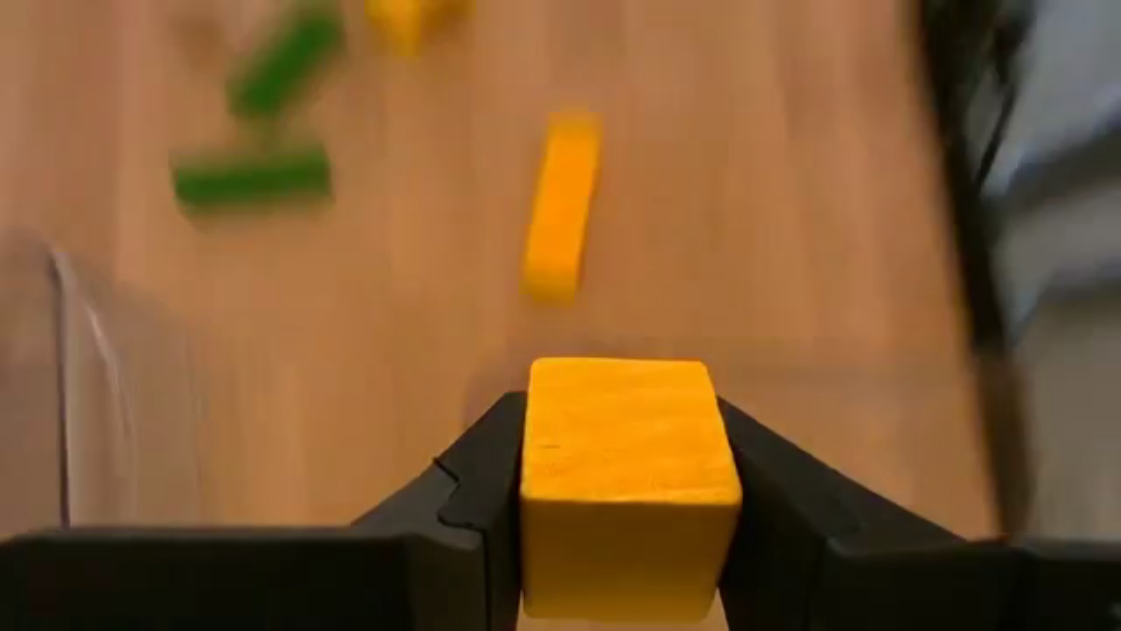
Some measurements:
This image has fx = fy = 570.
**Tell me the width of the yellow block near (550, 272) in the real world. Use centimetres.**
3.1 centimetres

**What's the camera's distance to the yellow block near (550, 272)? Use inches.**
12.9 inches

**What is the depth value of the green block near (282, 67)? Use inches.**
13.3 inches

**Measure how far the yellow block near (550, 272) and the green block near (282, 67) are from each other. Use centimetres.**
20.5 centimetres

